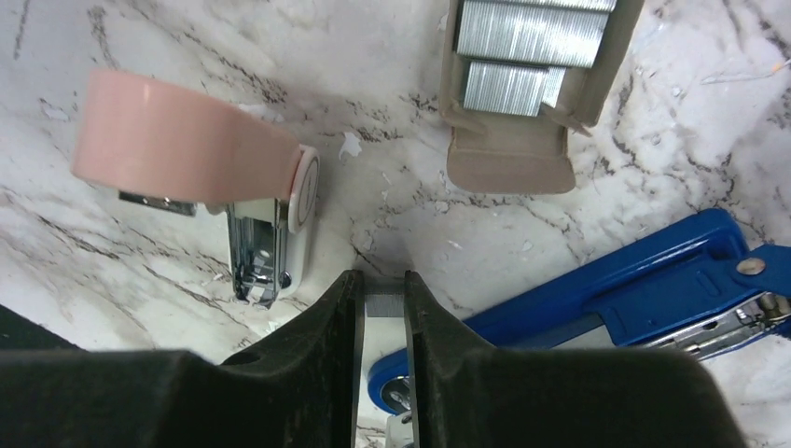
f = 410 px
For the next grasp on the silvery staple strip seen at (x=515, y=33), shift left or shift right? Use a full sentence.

Aligning the TCP with the silvery staple strip seen at (x=515, y=33) requires a shift to the right.

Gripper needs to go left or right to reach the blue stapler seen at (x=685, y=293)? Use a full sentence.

To reach the blue stapler seen at (x=685, y=293), the hand has to go right.

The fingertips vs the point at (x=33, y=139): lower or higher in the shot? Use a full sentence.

In the shot, the fingertips appear lower than the point at (x=33, y=139).

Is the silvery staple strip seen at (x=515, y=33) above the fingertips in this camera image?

Yes.

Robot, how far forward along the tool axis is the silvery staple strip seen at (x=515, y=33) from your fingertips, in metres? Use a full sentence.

Measured along the approach axis, the fingertips are short of the silvery staple strip seen at (x=515, y=33) by 0.019 m.

